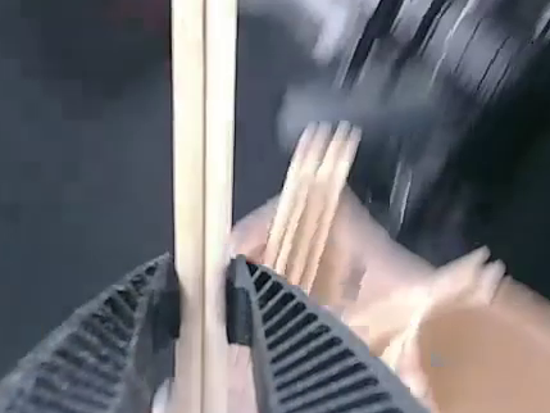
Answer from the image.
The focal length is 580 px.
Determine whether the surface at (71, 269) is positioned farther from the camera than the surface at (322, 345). Yes.
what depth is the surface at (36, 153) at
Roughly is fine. About 441 millimeters.
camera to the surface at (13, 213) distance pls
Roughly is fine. About 399 millimeters.
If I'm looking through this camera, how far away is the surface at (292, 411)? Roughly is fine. About 88 millimeters.
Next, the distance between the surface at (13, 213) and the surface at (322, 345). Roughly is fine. About 354 millimeters.
